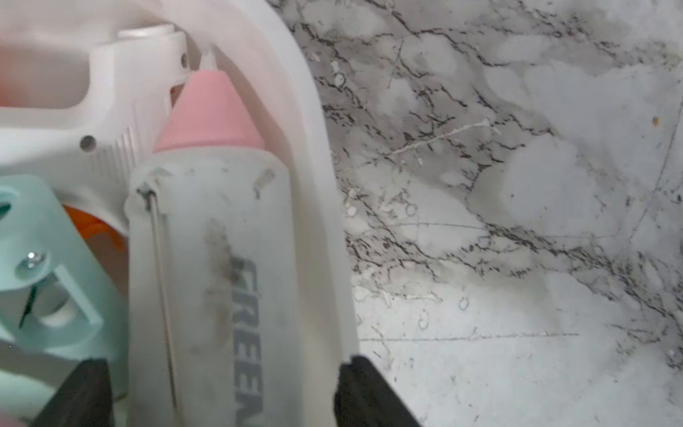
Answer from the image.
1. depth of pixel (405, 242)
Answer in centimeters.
Roughly 21.3 centimetres.
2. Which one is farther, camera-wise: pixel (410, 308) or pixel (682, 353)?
It's pixel (682, 353).
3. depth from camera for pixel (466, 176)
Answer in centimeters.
The camera is 22.0 centimetres from pixel (466, 176).
